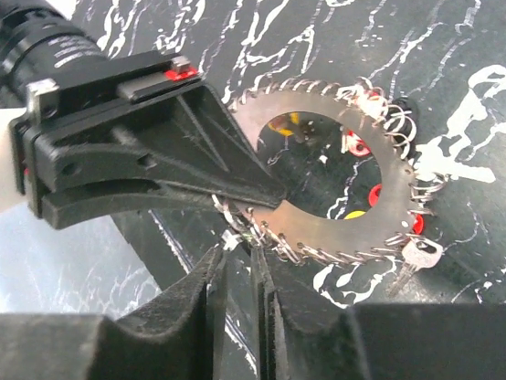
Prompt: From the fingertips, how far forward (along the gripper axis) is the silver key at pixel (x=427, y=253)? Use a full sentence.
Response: For the fingertips to be even with the silver key at pixel (x=427, y=253), the arm must advance 47 millimetres.

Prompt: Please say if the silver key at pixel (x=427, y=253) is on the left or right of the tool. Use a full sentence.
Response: To reach the silver key at pixel (x=427, y=253), the hand has to go right.

